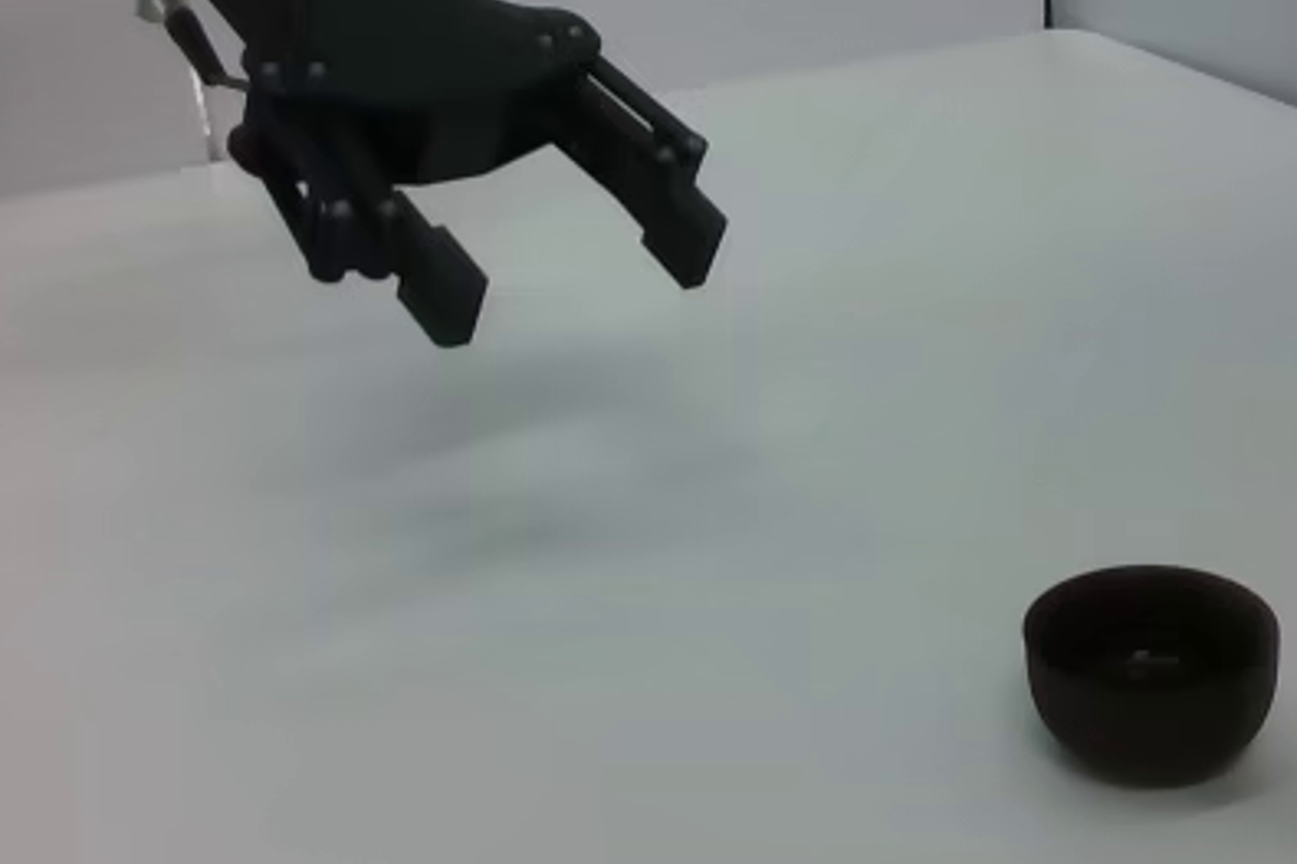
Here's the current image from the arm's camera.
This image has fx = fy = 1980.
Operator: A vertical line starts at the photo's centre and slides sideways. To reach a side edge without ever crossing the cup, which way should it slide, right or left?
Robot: left
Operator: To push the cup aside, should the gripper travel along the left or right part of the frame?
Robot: right
